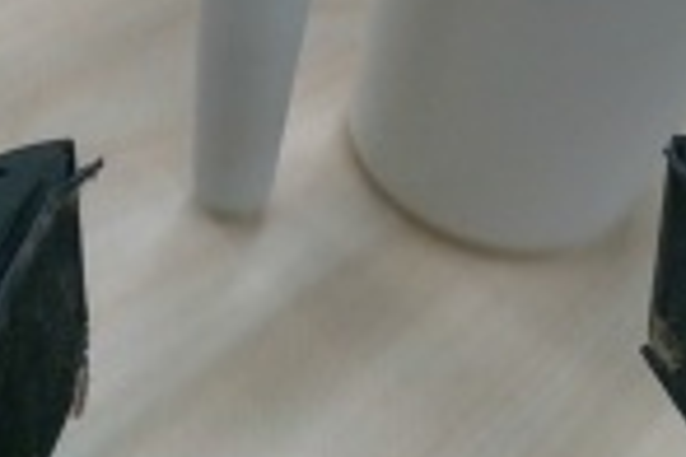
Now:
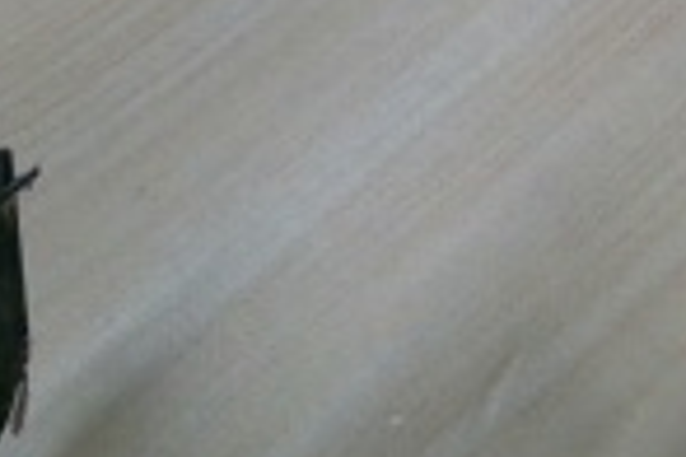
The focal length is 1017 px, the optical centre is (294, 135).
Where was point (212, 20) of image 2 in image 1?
out of view
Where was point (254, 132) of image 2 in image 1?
out of view
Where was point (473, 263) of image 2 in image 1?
out of view
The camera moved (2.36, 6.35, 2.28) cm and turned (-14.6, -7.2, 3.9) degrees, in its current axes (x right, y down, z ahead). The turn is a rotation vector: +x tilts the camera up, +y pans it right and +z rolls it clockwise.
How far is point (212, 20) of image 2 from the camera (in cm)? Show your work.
Match in image 1: out of view, so can't triangulate
Depth ≈ 14.6 cm
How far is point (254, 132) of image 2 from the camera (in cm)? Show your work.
Match in image 1: out of view, so can't triangulate
Depth ≈ 13.7 cm
